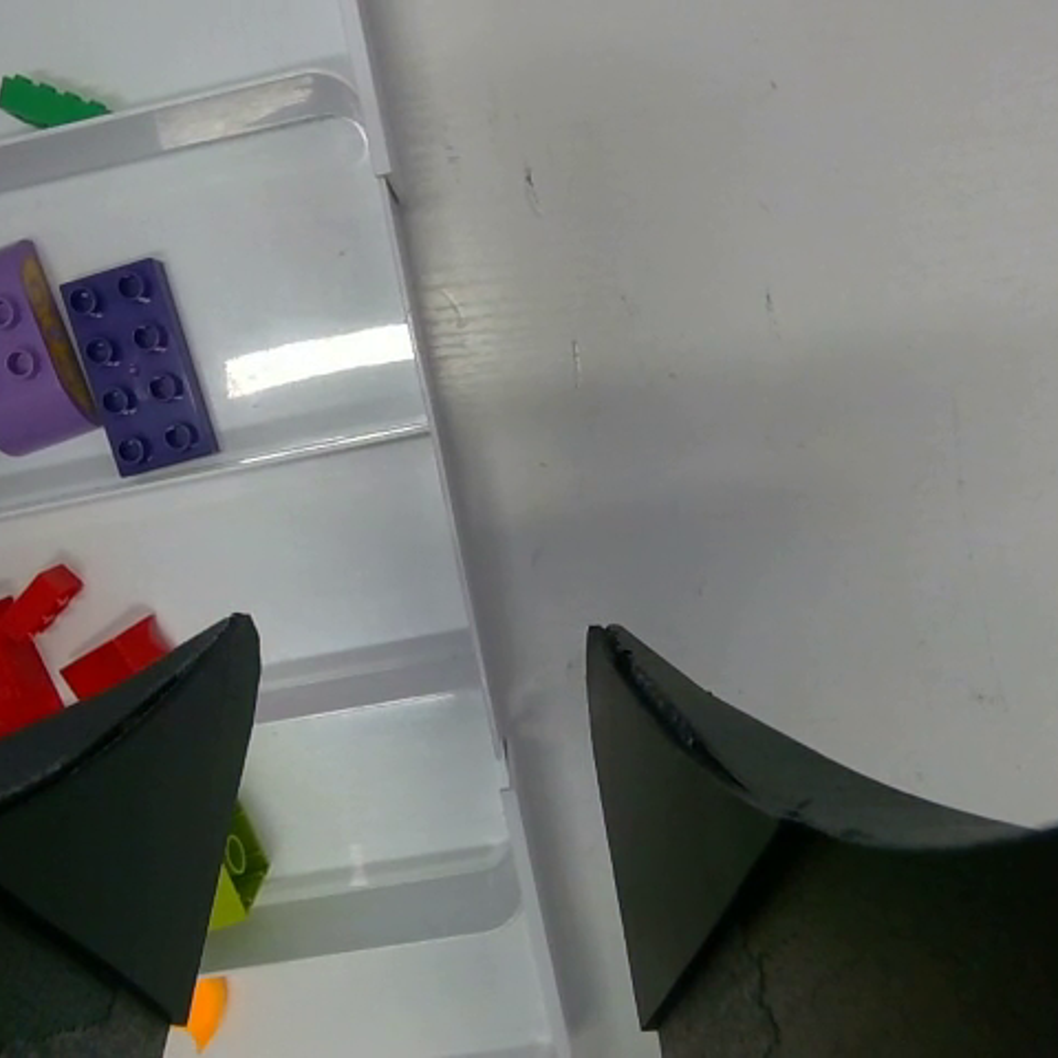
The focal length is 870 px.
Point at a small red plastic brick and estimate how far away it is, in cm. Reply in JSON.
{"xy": [135, 649], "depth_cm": 28.6}
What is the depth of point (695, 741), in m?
0.092
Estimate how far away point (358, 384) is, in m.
0.281
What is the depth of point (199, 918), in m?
0.121
